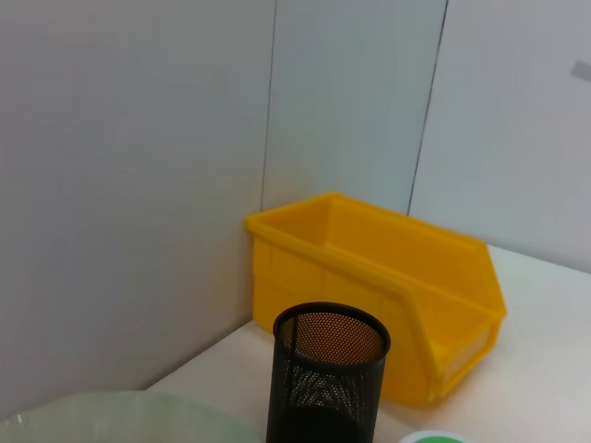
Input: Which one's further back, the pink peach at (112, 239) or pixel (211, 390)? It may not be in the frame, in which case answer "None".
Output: None
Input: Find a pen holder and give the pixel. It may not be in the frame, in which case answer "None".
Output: (329, 380)
